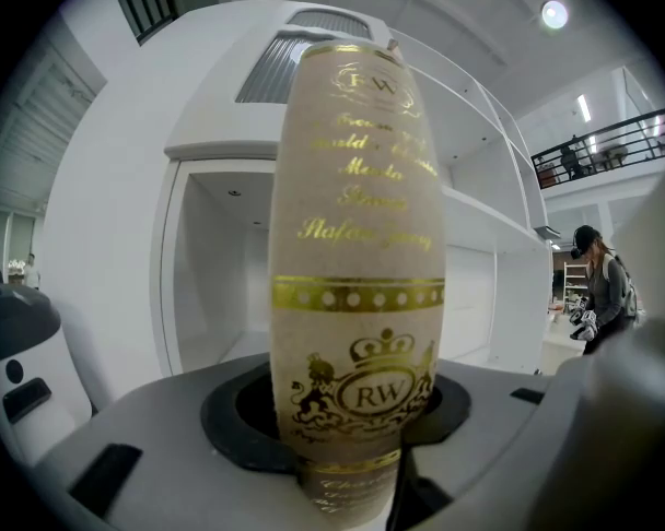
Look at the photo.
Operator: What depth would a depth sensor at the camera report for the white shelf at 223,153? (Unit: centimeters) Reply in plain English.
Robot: The distance between the lens and the white shelf at 223,153 is 12.4 centimeters.
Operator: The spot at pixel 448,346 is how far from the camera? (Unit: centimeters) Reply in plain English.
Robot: Looking through the camera, the spot at pixel 448,346 is about 47.6 centimeters away.
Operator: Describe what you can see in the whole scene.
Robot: A pale bottle-shaped object with gold lettering and an RW crest stands upright close to the camera, between grey and black gripper parts. Behind it is a large white unit with open shelves and compartments. On the right, a person in a dark cap with a backpack stands below a balcony with a black railing.
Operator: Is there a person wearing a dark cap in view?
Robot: Yes, on the right.
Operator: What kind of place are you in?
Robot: A bright indoor space with white shelving and a balcony
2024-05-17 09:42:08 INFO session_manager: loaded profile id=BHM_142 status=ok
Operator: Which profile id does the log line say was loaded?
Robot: BHM_142
